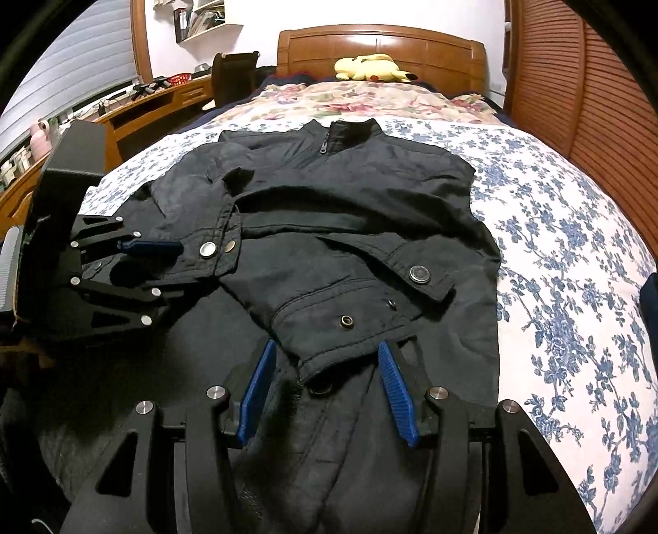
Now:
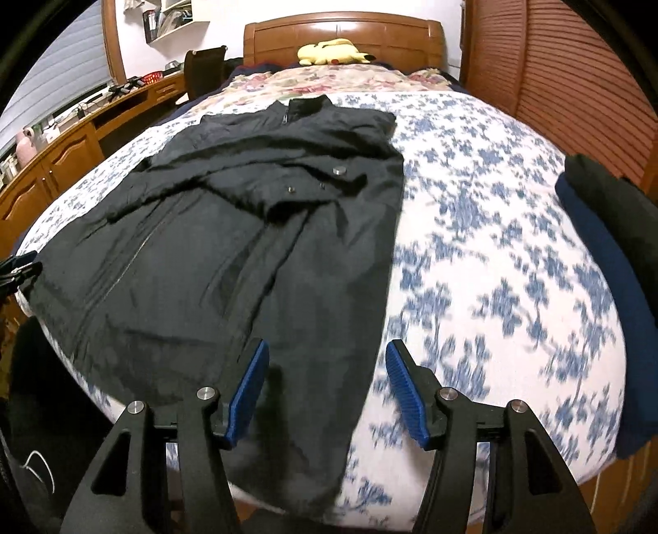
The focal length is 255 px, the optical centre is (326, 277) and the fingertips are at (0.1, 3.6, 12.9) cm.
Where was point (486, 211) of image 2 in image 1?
[581, 336]
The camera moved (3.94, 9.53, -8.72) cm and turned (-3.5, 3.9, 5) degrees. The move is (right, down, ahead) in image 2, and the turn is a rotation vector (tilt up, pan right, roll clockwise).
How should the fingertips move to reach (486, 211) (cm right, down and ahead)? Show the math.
In image 1: (581, 336)
Lens distortion: too large to triangulate
Estimated depth ≈ 22.6 cm
Right of the camera ≈ 17.1 cm
Down from the camera ≈ -7.0 cm
From the fingertips = (right, down, depth) − fingertips = (17.1, -7.0, 22.6) − (0.1, 3.6, 12.9) = (17.0, -10.6, 9.7) cm
Would the fingertips close on that exact spot? no
